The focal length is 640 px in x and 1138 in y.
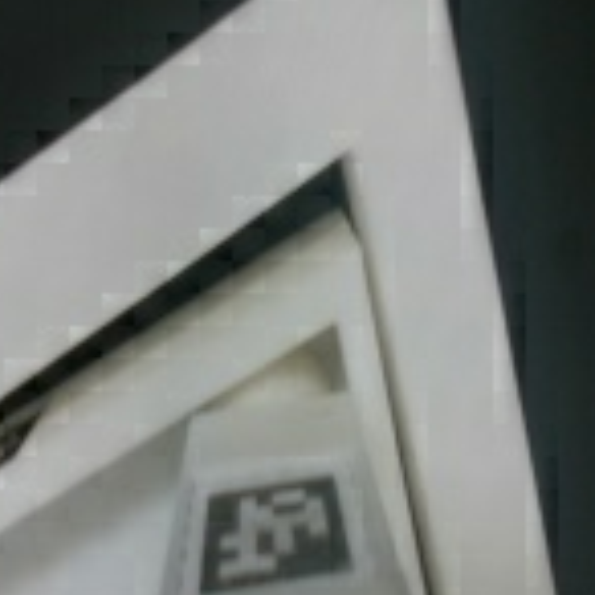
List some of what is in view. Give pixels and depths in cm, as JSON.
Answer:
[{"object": "leg", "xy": [271, 527], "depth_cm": 9.4}]

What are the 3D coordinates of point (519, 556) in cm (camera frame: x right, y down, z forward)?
(4.3, 2.8, 12.6)

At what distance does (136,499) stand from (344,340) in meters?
0.059

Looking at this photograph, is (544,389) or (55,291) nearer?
(55,291)

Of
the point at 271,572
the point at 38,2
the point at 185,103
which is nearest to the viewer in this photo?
the point at 271,572

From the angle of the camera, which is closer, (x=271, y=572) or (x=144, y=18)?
(x=271, y=572)

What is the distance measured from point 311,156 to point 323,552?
1.78 inches

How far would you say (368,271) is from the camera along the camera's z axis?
0.400 feet

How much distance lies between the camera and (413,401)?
0.123 metres

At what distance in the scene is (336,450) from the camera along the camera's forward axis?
0.361 feet

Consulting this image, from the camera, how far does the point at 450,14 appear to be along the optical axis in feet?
0.471

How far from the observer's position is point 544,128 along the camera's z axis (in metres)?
0.148

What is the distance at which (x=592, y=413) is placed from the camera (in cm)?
15.6

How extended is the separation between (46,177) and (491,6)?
95 millimetres

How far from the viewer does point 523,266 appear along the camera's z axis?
151mm

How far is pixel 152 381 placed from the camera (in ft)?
0.395

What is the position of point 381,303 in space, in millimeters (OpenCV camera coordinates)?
(16, 1, 122)

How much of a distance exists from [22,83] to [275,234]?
0.059 meters
